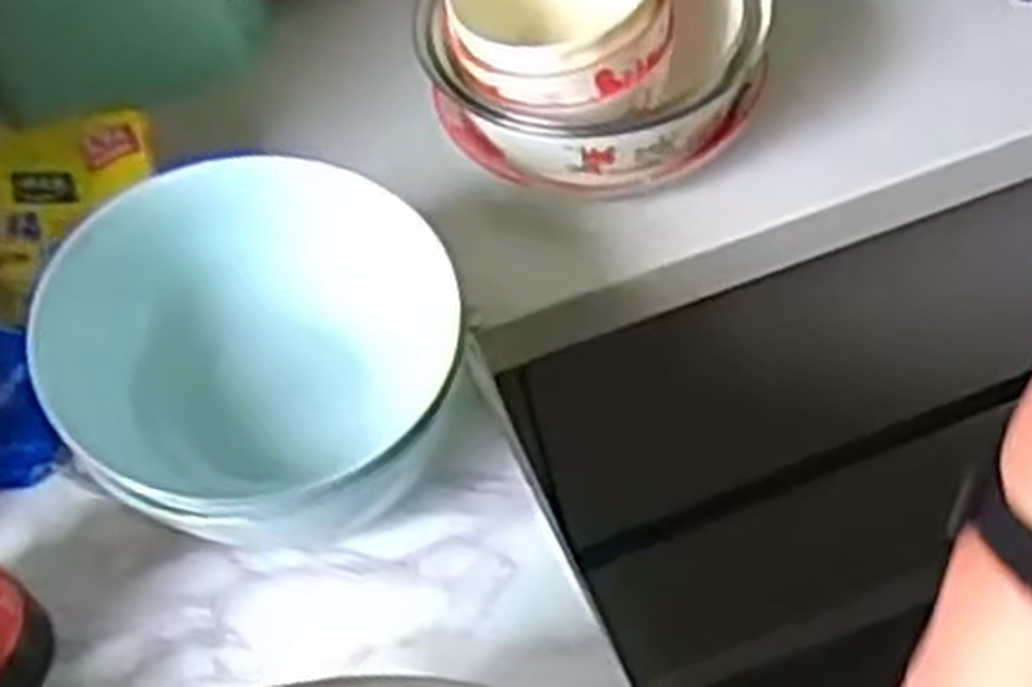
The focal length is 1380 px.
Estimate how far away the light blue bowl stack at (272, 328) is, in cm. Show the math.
Opposite edges: (25, 350), (465, 350)
True size ≈ 22.2 cm
Apparent size = 465 - 25 = 440 px
Depth = focal length * true size / apparent size = 1380 * 22.2 / 440 = 69.6 cm
